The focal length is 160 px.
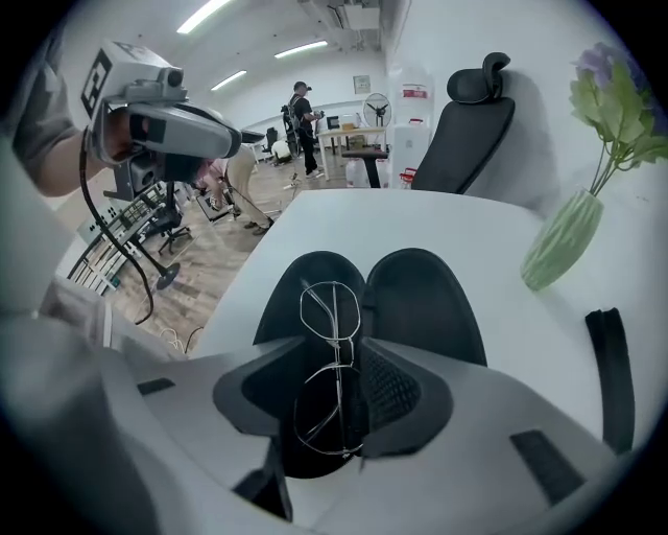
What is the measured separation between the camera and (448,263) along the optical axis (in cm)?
16.4

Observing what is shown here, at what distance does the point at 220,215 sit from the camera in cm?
214.9

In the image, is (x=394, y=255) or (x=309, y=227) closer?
(x=394, y=255)

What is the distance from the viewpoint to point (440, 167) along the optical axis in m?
0.492

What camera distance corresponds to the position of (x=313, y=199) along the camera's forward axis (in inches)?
12.25

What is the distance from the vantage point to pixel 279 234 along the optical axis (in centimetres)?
23.7

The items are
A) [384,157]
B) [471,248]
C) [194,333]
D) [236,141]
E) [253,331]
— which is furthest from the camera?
[194,333]

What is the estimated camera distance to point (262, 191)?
267.1 centimetres

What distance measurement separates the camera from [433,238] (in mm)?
195

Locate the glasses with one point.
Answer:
(337, 355)

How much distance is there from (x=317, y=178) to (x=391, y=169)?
6.348ft

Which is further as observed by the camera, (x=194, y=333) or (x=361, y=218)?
(x=194, y=333)

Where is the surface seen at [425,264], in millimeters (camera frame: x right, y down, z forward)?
(83, 0, 133)

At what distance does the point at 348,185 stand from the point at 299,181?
134.8 centimetres

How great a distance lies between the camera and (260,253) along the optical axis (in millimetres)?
211

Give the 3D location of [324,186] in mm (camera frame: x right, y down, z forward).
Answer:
(-175, -1273, 2427)

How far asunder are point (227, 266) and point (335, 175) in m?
2.447
